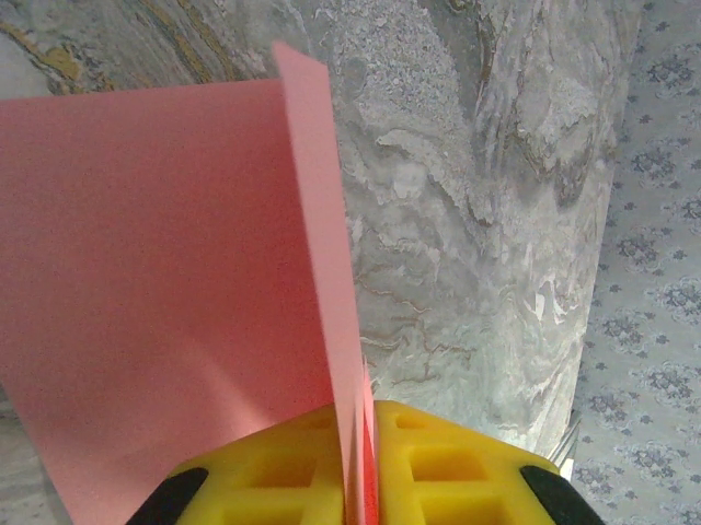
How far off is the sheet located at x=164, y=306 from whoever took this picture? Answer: 3.9 in
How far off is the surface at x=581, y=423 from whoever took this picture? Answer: 24.7 in
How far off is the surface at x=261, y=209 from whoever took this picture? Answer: 4.3 in
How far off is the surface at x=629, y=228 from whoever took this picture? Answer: 22.3 in
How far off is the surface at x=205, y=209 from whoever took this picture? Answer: 4.0 in
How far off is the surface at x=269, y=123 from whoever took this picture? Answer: 4.3 in
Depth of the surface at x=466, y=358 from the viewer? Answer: 10.0 in
